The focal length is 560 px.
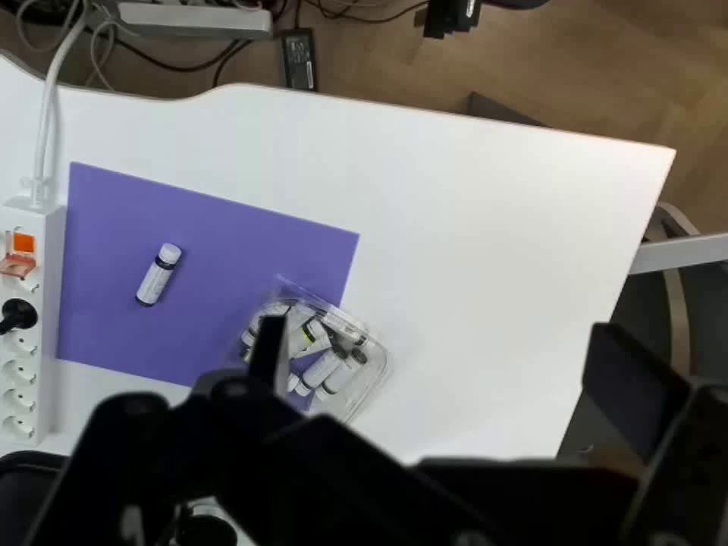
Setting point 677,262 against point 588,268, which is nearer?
point 588,268

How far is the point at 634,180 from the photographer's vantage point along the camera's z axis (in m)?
0.63

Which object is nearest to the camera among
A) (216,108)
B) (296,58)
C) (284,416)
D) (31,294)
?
(284,416)

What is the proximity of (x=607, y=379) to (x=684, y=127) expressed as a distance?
1.72m

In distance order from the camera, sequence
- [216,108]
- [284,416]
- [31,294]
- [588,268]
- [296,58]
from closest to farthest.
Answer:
[284,416] → [216,108] → [31,294] → [588,268] → [296,58]

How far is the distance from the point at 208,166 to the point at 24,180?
0.20 metres

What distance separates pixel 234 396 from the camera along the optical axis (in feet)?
0.36

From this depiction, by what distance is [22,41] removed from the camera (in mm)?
1336

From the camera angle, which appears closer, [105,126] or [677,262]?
[105,126]

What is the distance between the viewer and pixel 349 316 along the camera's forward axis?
670mm

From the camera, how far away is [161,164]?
1.942 feet

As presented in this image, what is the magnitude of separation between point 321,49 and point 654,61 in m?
0.88

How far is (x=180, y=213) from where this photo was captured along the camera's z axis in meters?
0.61

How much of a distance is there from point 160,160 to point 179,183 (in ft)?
0.10

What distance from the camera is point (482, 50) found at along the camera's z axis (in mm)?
1484

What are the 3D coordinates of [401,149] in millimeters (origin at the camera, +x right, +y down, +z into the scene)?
(40, -133, 602)

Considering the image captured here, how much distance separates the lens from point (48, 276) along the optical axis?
613mm

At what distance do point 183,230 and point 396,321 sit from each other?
0.905ft

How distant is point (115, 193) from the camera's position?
0.60m

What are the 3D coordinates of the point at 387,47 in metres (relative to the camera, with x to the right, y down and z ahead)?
(0.061, -0.591, 1.465)

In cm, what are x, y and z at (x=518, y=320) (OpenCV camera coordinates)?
(19.0, 5.9, 69.7)

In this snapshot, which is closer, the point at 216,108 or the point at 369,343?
the point at 216,108

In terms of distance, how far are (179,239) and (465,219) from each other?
328mm
